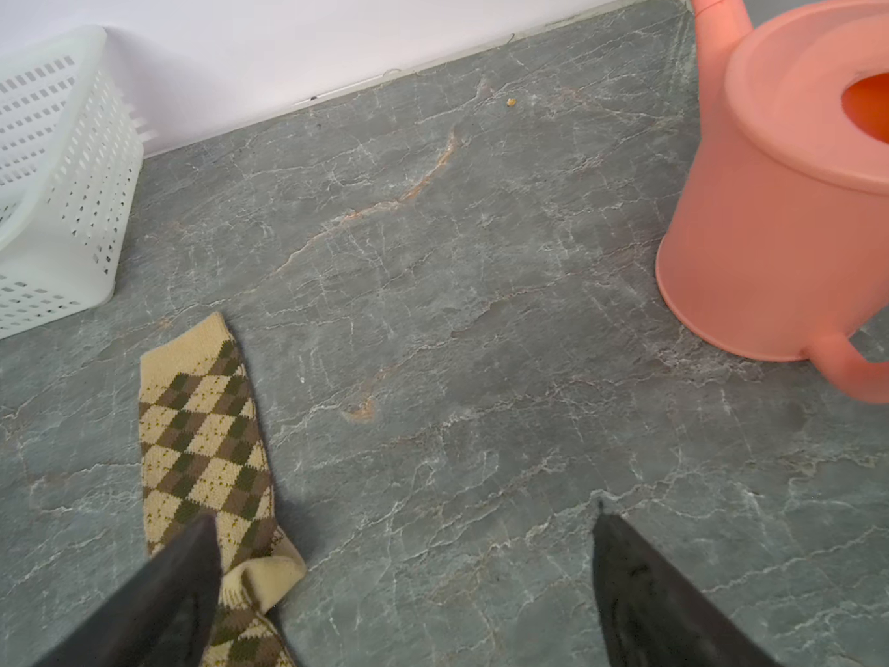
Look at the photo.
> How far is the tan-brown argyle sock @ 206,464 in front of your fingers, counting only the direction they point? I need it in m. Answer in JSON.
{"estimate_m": 0.129}
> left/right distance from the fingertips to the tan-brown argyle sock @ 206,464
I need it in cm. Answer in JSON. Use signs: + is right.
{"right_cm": -11.9}
